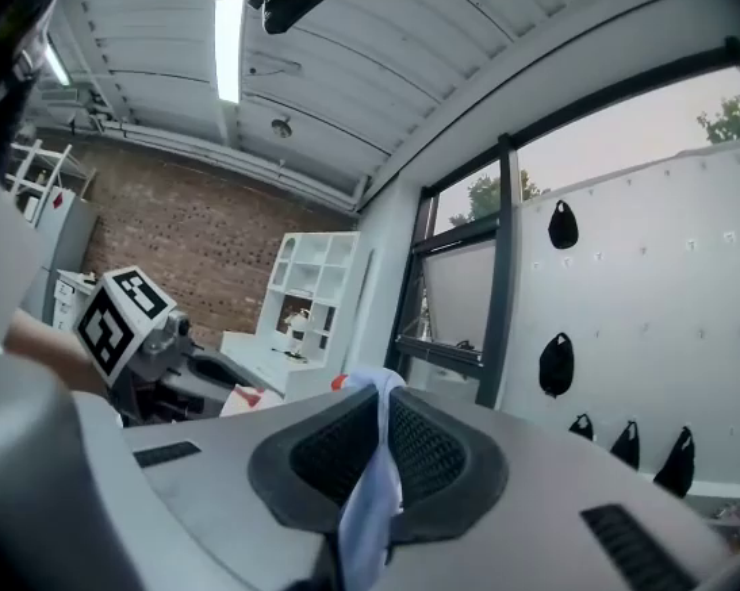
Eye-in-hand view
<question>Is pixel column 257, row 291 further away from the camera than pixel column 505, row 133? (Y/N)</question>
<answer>Y</answer>
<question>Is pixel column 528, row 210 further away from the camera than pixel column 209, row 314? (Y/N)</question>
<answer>N</answer>
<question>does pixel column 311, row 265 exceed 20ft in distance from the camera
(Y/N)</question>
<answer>N</answer>
